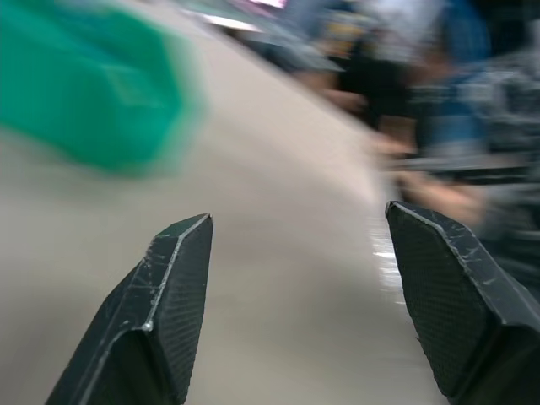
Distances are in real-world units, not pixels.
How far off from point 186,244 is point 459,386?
6.4 cm

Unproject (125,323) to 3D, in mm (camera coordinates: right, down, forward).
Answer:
(-25, 21, 58)

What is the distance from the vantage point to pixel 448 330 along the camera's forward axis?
0.07 metres

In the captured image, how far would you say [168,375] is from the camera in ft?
0.20

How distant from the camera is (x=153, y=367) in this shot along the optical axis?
0.06 m

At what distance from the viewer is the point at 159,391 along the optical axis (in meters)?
0.06

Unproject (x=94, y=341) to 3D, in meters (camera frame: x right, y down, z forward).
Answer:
(-0.030, 0.024, 0.056)

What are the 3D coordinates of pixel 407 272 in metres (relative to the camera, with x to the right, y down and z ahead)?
(0.036, 0.018, 0.088)

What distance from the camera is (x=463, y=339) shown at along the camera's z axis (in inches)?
2.49

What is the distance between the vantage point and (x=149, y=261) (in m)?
0.07

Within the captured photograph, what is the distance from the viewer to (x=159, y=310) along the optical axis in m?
0.06

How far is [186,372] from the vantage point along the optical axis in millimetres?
71

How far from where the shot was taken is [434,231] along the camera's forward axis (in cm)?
7.4

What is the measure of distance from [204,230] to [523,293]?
7.3 centimetres
